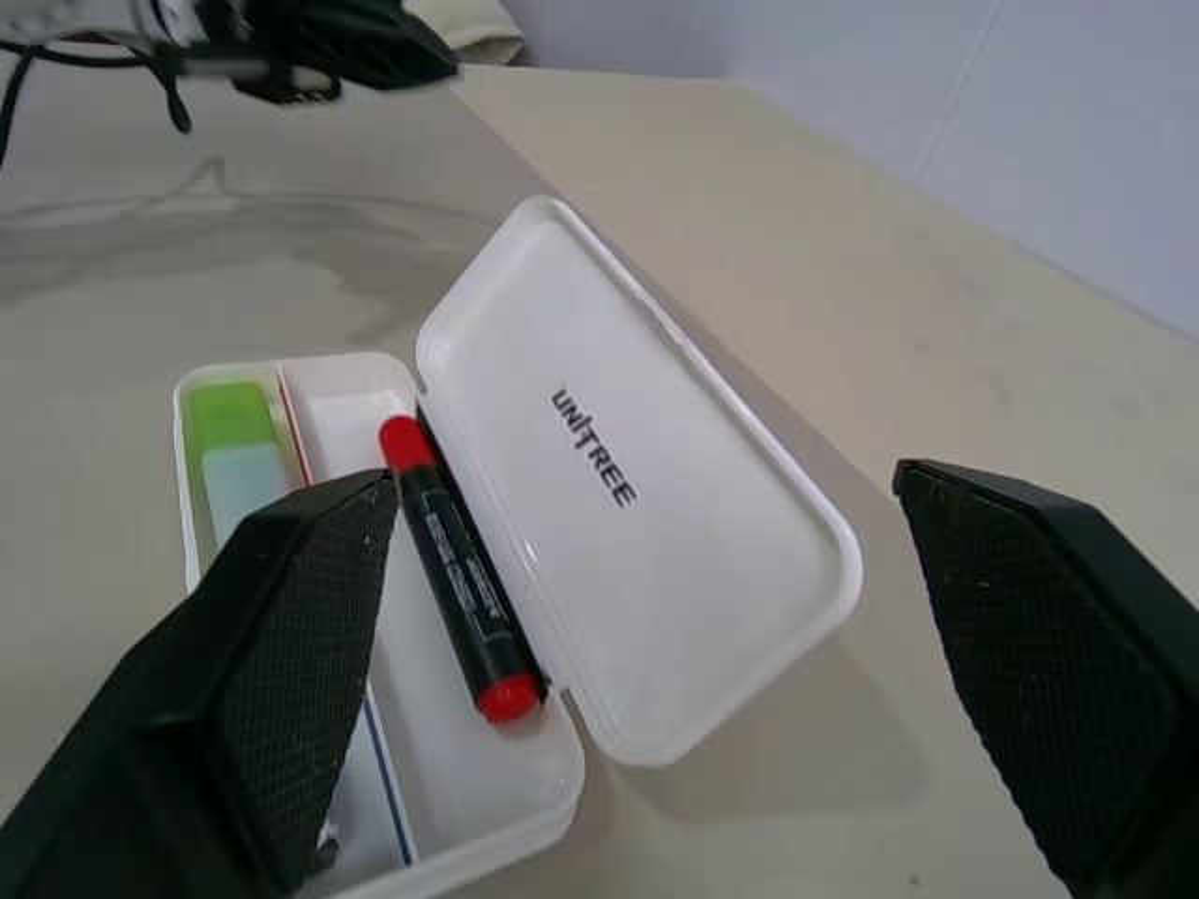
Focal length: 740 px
Operator: Before I do anything, I need to know how wide the red marker is. Give it in centimetres.
Robot: My estimate is 1.8cm.
Operator: How far does the red marker lie from the point of view of this shot, in centimetres?
Robot: Close to 20.9cm.
